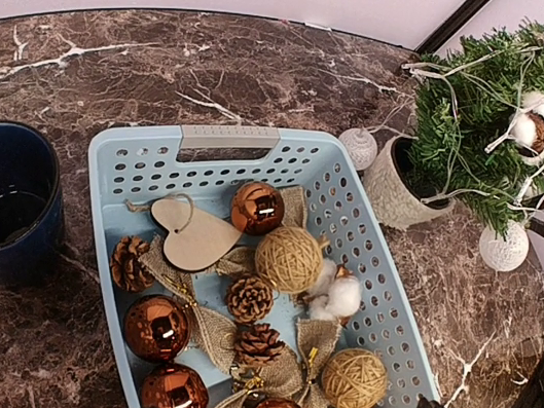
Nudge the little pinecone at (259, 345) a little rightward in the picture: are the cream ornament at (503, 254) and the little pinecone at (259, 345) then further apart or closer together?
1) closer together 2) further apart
1

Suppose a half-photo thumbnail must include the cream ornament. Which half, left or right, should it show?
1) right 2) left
1

